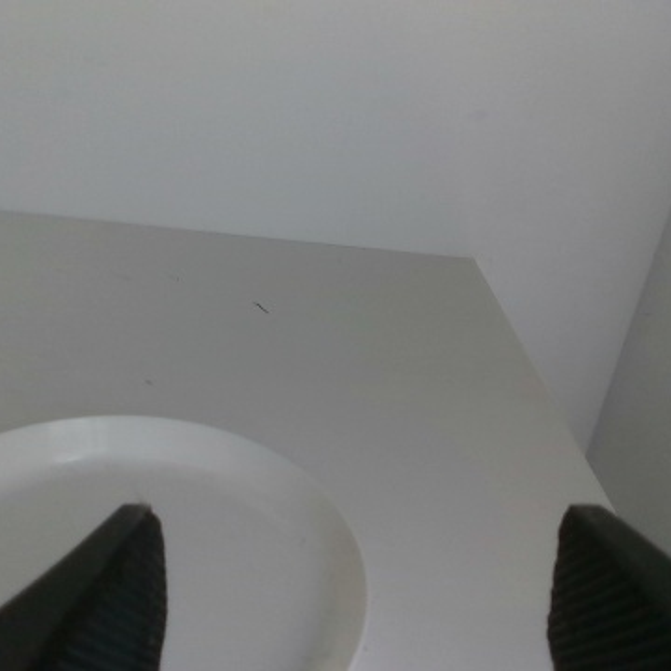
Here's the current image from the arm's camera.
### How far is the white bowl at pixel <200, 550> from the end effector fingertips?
about 236 mm

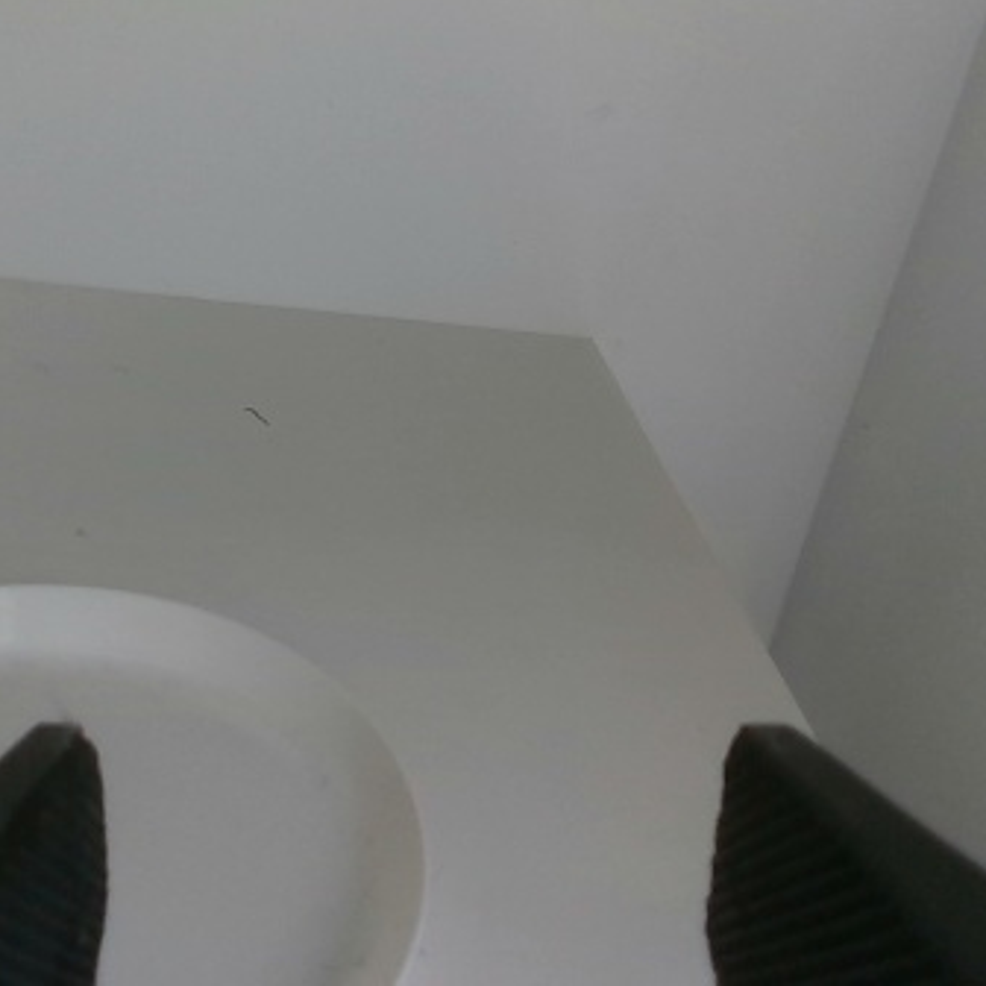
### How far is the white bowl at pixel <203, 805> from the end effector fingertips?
about 235 mm

